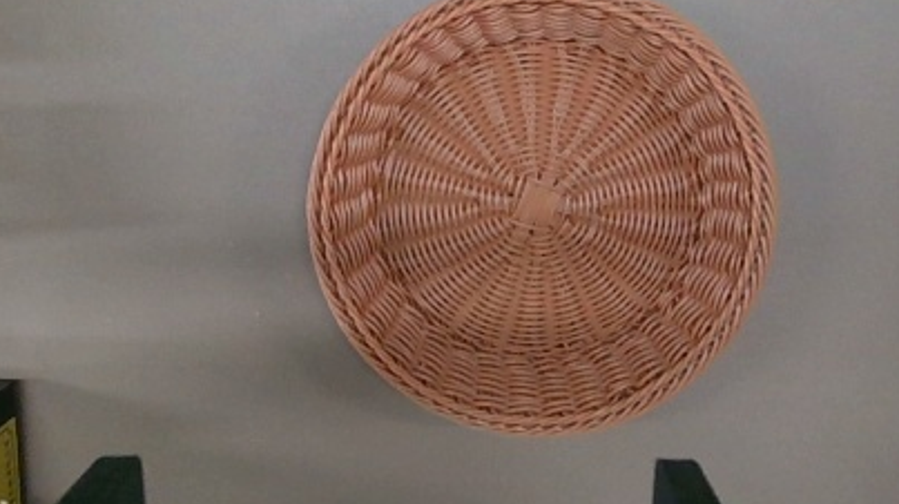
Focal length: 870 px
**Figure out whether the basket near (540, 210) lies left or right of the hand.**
right

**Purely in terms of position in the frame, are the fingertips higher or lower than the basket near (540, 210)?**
lower

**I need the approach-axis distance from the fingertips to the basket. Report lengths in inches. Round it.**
17 inches

